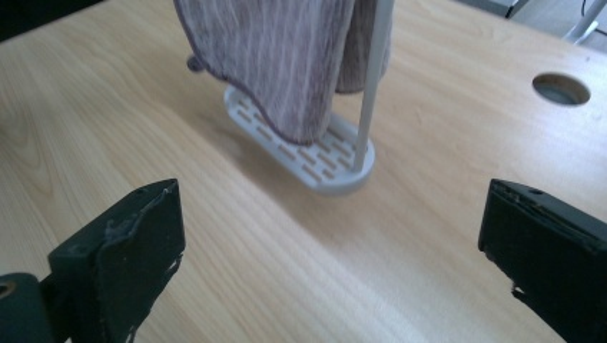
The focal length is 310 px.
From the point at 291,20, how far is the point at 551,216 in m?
0.151

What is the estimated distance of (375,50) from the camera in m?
0.161

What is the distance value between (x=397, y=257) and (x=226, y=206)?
0.136 m

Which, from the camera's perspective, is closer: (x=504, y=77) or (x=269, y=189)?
(x=269, y=189)

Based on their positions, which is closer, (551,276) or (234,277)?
(551,276)

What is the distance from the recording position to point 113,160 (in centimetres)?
28.4

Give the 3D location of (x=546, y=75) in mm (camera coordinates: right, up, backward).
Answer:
(253, 100, -322)

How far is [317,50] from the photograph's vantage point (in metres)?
0.166

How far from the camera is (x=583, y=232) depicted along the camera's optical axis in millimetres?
63

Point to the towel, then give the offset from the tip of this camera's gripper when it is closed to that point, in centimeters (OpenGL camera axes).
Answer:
(278, 49), offset (-2.3, 8.0, -7.4)

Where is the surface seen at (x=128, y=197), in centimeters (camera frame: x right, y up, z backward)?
(-4.4, -0.7, -7.7)

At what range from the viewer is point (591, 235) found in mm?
61

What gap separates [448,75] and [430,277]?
0.722ft

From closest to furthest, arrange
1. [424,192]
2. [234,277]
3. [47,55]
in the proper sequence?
[234,277] → [424,192] → [47,55]

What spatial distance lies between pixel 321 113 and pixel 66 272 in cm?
15.5

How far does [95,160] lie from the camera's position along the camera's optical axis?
0.936ft

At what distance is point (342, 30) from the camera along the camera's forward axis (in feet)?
0.521

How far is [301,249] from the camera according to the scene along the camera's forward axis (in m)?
0.227
